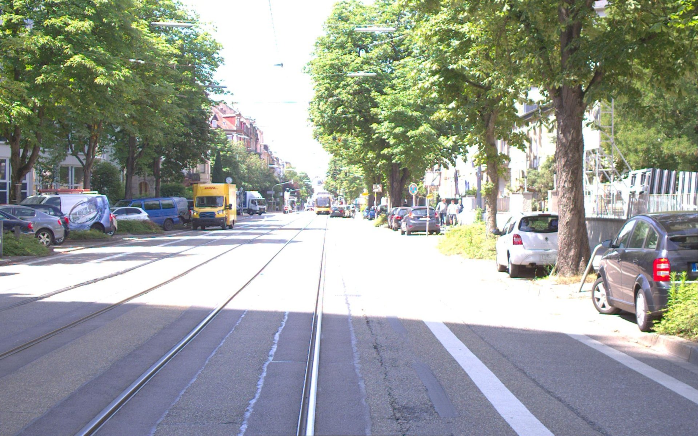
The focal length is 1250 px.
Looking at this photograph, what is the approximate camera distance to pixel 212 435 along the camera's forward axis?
844cm

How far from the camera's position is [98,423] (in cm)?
885

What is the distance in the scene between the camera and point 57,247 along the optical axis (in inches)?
1509

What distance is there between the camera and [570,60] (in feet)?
77.7

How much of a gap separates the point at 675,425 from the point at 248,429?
3252 millimetres

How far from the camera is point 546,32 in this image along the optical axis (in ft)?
78.9

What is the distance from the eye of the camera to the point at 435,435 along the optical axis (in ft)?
27.9

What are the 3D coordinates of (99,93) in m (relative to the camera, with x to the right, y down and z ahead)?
(-9.17, -4.41, 46.18)

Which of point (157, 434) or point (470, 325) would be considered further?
point (470, 325)

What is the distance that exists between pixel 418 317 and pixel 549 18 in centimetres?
1105

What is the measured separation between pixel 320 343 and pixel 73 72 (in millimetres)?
31815

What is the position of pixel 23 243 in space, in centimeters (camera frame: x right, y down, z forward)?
(-945, 88, 3642)

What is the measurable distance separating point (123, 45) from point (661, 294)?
35.1 meters

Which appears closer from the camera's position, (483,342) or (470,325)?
(483,342)

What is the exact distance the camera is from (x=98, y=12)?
146ft

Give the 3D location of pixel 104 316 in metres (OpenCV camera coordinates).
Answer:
(-3.35, 1.42, 17.19)

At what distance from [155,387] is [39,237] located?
92.9 feet

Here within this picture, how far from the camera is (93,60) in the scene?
43359 mm

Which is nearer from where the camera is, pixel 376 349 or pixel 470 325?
pixel 376 349

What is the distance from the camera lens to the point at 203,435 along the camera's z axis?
8.38 meters

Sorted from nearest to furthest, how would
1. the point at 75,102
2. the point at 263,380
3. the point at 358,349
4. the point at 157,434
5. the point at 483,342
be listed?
the point at 157,434, the point at 263,380, the point at 358,349, the point at 483,342, the point at 75,102

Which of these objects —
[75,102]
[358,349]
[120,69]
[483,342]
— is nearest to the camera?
[358,349]

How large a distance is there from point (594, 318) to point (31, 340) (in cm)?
868
